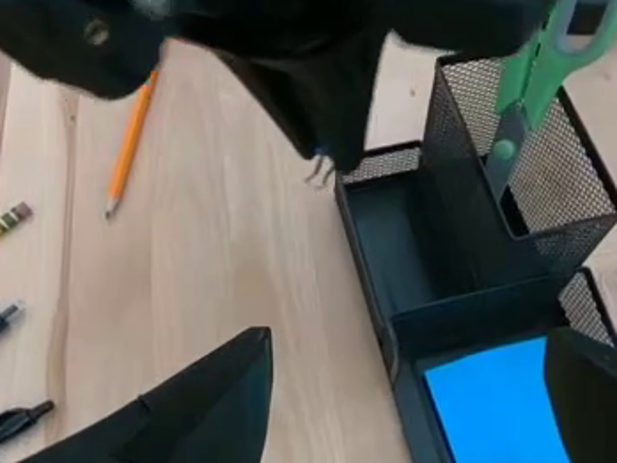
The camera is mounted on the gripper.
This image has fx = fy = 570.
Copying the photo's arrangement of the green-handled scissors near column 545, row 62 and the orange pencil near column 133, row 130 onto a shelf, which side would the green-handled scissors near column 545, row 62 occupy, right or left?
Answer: right
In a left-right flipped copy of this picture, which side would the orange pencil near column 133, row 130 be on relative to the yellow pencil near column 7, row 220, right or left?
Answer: left
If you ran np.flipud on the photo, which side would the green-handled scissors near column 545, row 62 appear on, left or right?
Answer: right
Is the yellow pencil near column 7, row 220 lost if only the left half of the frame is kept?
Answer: no
